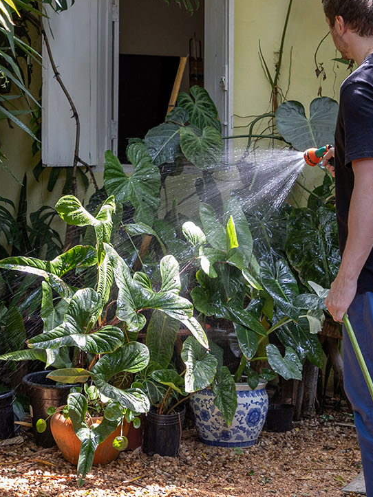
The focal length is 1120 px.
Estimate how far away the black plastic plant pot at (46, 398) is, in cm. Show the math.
Edge pixels: (53, 380), (35, 443)
True span: about 27.5 cm
Apparent span = sqrt((53 - 35)^2 + (443 - 380)^2) = 66 px
Depth = focal length * true span / apparent span = 1120 * 27.5 / 66 = 466.7 cm
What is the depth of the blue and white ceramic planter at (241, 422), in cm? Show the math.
Edge pixels: (191, 406), (268, 406)
True span: about 31.9 cm
Apparent span = 268 - 191 = 77 px
Depth = focal length * true span / apparent span = 1120 * 31.9 / 77 = 464.0 cm
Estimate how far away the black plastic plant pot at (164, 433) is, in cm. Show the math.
Edge pixels: (153, 410), (153, 454)
True span: about 17.8 cm
Apparent span = 454 - 410 = 44 px
Depth = focal length * true span / apparent span = 1120 * 17.8 / 44 = 453.1 cm
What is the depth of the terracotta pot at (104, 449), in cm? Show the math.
Edge pixels: (50, 430), (141, 442)
True span: about 35.8 cm
Apparent span = sqrt((141 - 50)^2 + (442 - 430)^2) = 92 px
Depth = focal length * true span / apparent span = 1120 * 35.8 / 92 = 435.8 cm
